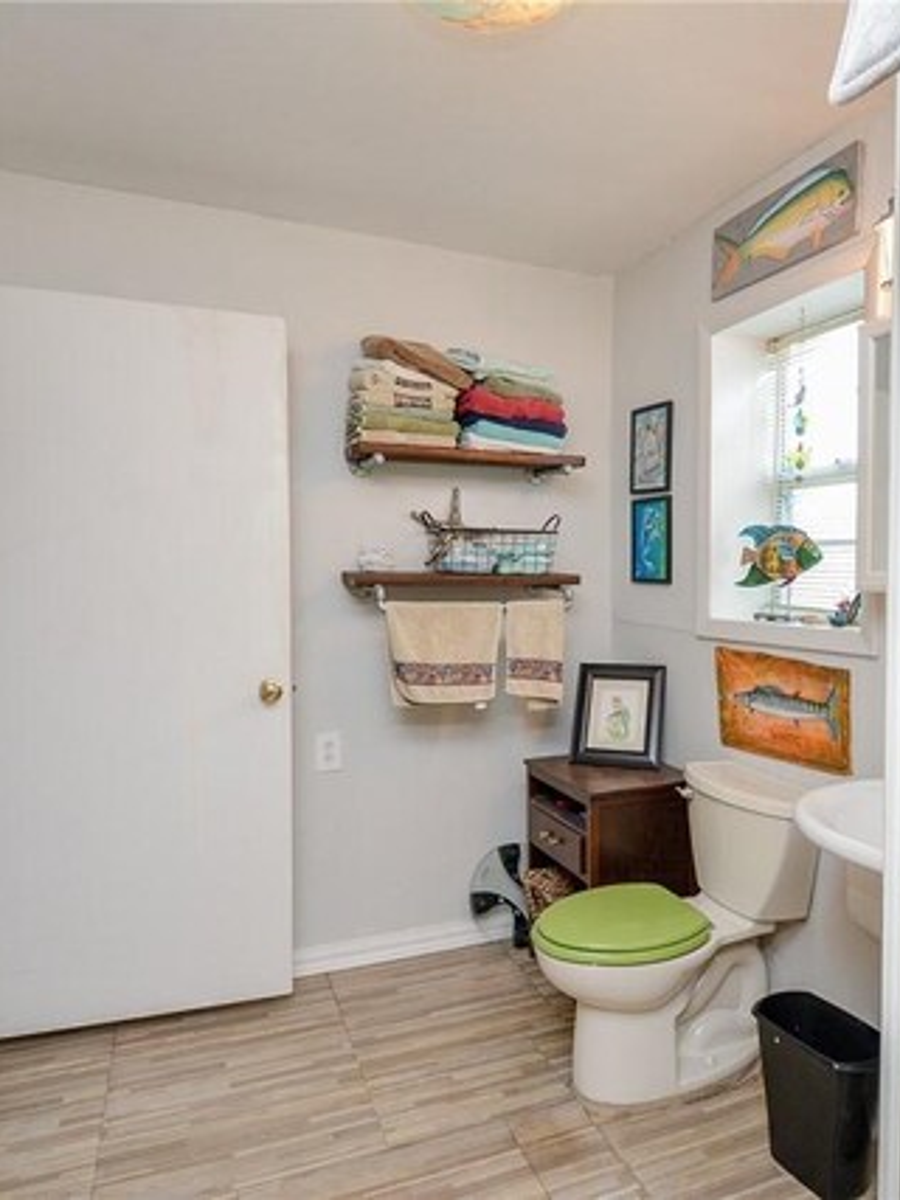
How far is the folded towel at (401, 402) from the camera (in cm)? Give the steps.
Edges: (350, 402), (454, 404)
Actual size ≈ 31.2 cm
Size in pixels = √((454 - 350)² + (404 - 402)²) = 104 px
Focal length ≈ 750 px
Depth = focal length × actual size / size in pixels = 750 × 31.2 / 104 = 225.0 cm
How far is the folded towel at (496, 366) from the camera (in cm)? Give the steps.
Edges: (446, 353), (552, 382)
Actual size ≈ 35.0 cm
Size in pixels = √((552 - 446)² + (382 - 353)²) = 110 px
Depth = focal length × actual size / size in pixels = 750 × 35.0 / 110 = 238.6 cm
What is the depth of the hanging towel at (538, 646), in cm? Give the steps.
Edges: (534, 598), (534, 708)
Actual size ≈ 35.3 cm
Size in pixels = 708 - 598 = 110 px
Depth = focal length × actual size / size in pixels = 750 × 35.3 / 110 = 240.7 cm
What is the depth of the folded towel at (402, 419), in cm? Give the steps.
Edges: (347, 420), (456, 423)
Actual size ≈ 32.2 cm
Size in pixels = √((456 - 347)² + (423 - 420)²) = 109 px
Depth = focal length × actual size / size in pixels = 750 × 32.2 / 109 = 221.6 cm
